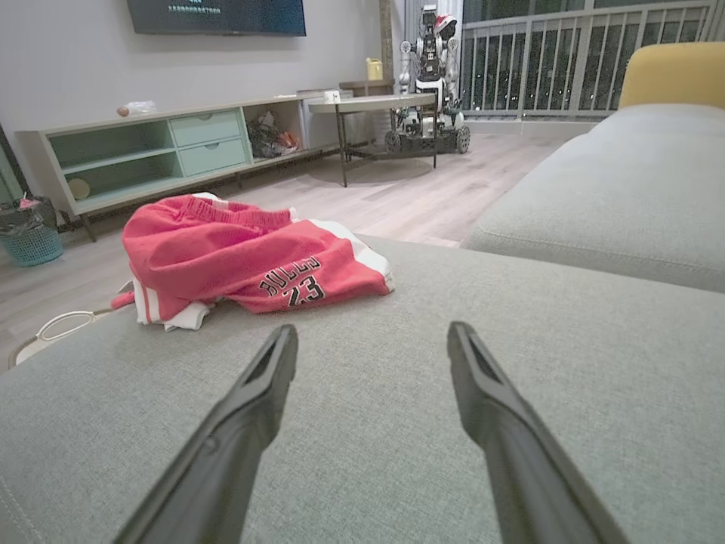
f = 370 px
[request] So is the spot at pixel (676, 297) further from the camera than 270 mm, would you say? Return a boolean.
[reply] True
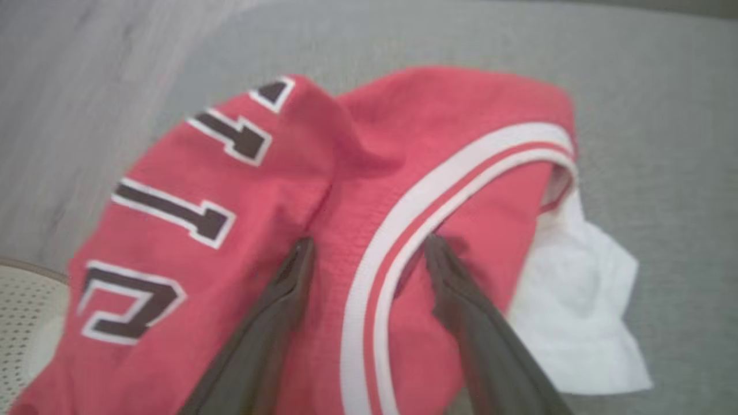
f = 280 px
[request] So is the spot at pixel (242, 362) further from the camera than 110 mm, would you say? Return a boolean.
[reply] False
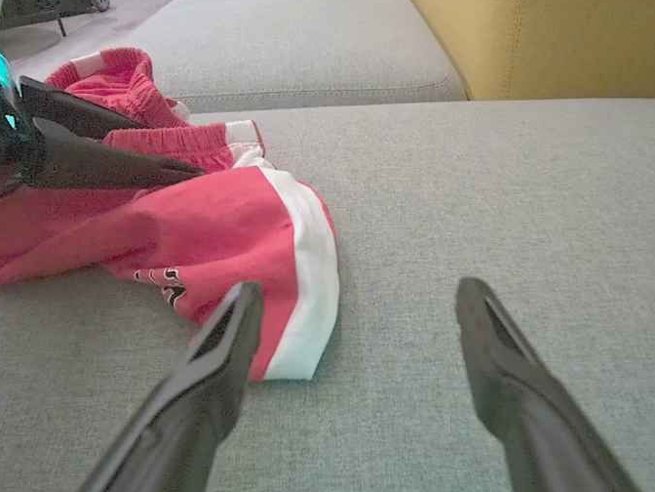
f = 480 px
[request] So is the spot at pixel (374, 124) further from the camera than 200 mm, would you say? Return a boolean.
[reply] True
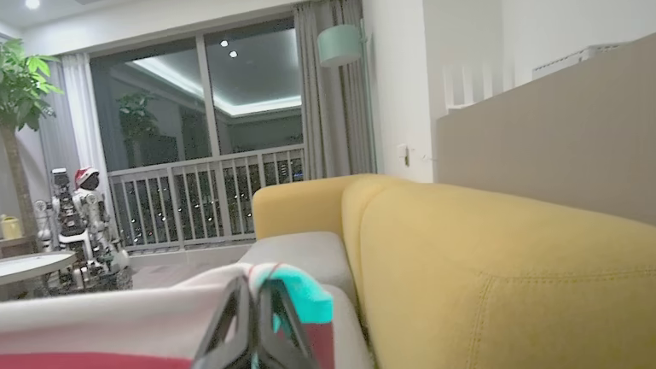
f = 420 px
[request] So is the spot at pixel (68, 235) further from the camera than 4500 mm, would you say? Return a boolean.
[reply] False
